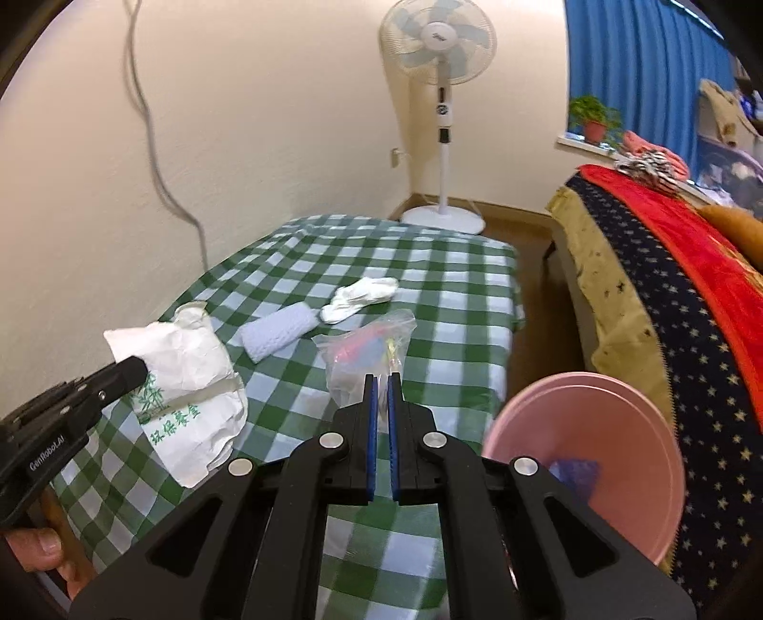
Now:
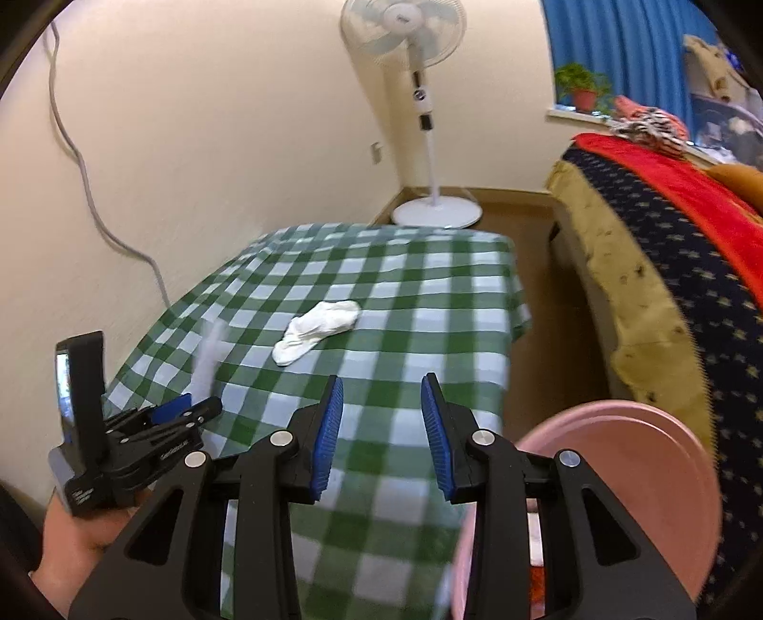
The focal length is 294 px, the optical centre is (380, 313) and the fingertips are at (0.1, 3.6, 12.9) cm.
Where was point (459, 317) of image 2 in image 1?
[476, 300]
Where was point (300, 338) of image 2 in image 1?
[348, 303]
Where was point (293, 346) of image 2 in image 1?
[341, 309]
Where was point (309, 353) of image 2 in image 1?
[354, 316]
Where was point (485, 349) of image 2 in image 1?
[496, 324]
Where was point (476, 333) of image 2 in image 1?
[490, 313]
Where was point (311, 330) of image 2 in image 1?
[358, 297]
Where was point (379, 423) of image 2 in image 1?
[419, 369]
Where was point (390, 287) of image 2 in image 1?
[418, 273]
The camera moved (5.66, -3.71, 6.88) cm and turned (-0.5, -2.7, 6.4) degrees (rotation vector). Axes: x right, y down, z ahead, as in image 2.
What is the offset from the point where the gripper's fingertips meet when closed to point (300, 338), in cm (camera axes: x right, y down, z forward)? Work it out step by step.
In image 1: (348, 303)
Lens distortion: small
Without the rotation = (348, 303) rotated by (0.5, 2.7, -6.4) degrees = (361, 303)
Disparity in x = 361 − 300 = 61 px
Pixels from centre = 361 − 380 = -19 px
Depth = (focal length × move right − pixels from centre × move ahead) / disparity = (294 × 5.66 − (-19) × 6.88) / 61 = (1664.04 − (-130.72)) / 61 = 1794.76 / 61 = 29.4 cm
Right of the camera ≈ -8.3 cm
Down from the camera ≈ 2.6 cm
Offset = (right, down, depth) − fingertips = (-8.3, 2.6, 29.4) − (0.1, 3.6, 12.9) = (-8.4, -1.0, 16.5) cm
Between the fingers? no
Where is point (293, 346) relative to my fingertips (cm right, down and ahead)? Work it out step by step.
In image 1: (341, 309)
Lens distortion: small
Without the rotation = (341, 309) rotated by (0.5, 2.7, -6.4) degrees = (355, 310)
Disparity in x = 355 − 293 = 62 px
Pixels from centre = 355 − 380 = -25 px
Depth = (focal length × move right − pixels from centre × move ahead) / disparity = (294 × 5.66 − (-25) × 6.88) / 62 = (1664.04 − (-172)) / 62 = 1836.04 / 62 = 29.6 cm
Right of the camera ≈ -9.2 cm
Down from the camera ≈ 3.5 cm
Offset = (right, down, depth) − fingertips = (-9.2, 3.5, 29.6) − (0.1, 3.6, 12.9) = (-9.3, -0.1, 16.7) cm
Between the fingers? no
